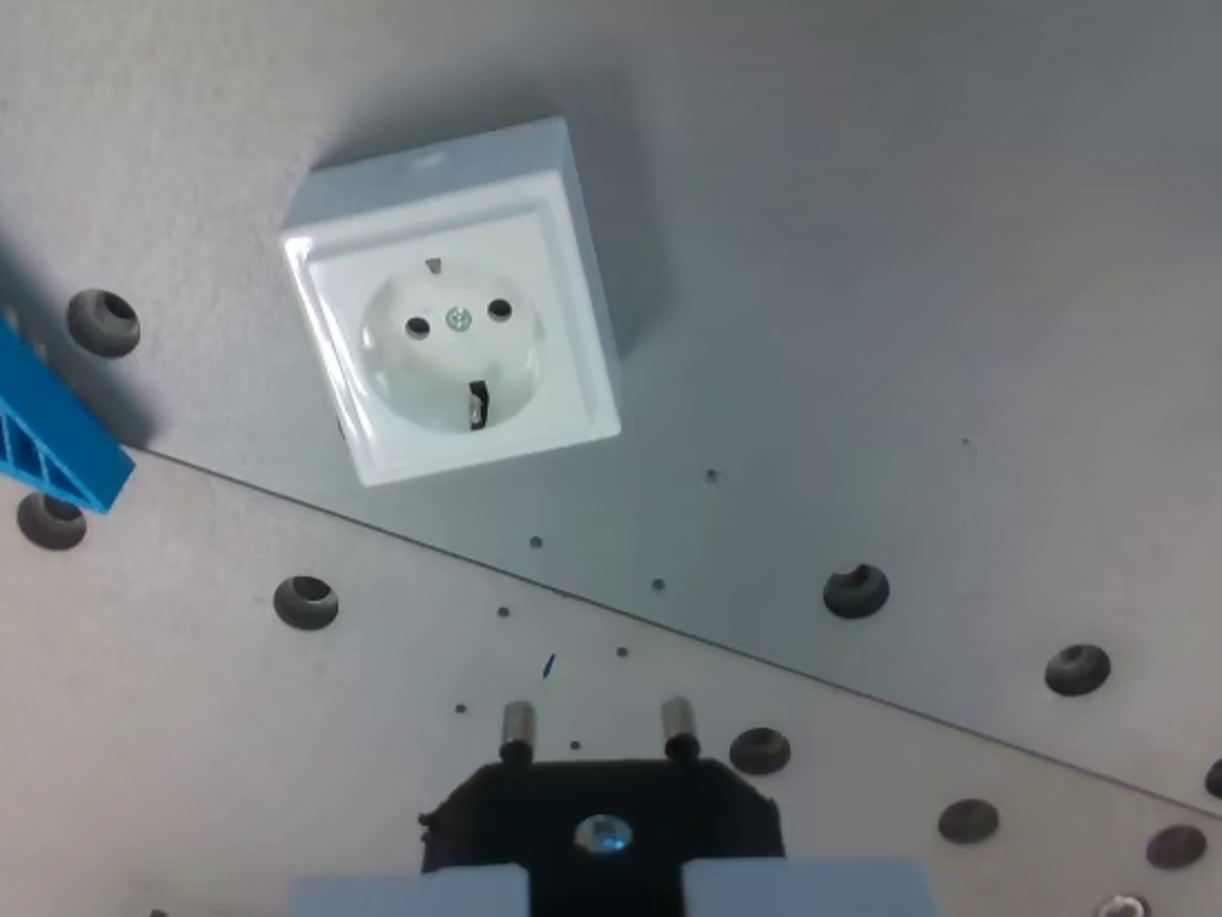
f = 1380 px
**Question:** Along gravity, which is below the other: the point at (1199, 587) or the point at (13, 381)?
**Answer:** point at (1199, 587)

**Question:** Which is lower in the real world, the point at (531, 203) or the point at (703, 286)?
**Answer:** point at (703, 286)

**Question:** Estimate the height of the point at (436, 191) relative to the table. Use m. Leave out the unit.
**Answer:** 0.043

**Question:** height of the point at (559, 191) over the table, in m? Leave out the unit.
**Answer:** 0.047

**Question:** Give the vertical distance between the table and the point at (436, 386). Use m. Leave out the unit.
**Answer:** 0.037

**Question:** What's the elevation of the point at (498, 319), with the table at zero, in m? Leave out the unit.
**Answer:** 0.033

